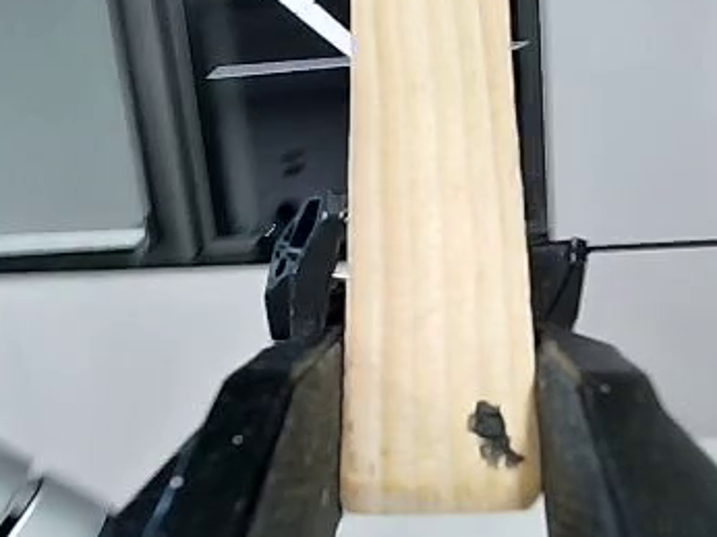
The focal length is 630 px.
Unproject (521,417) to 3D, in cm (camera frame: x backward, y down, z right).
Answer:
(-8.7, 2.2, 2.3)

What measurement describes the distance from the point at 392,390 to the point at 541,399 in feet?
0.071

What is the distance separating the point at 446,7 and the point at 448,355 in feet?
0.209

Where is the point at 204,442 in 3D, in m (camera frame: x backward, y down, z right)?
(-0.068, 0.018, -0.016)

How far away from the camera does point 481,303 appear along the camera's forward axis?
0.094 metres

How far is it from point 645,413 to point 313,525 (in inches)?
1.62

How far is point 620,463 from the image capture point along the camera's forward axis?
58 mm

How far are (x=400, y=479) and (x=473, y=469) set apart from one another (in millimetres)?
10

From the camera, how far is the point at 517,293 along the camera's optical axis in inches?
3.70

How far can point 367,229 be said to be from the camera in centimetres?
10.2

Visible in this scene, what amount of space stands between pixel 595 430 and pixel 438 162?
56 mm

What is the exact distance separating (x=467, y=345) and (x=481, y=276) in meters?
0.011

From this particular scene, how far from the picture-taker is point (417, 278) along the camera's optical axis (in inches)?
3.83

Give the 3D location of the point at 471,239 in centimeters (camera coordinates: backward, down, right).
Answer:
(-9.9, -0.5, 1.8)

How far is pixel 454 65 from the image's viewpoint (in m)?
0.111

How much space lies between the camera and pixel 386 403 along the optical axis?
9.1cm

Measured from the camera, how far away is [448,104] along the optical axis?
0.356 ft

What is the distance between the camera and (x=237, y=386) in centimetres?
7.5
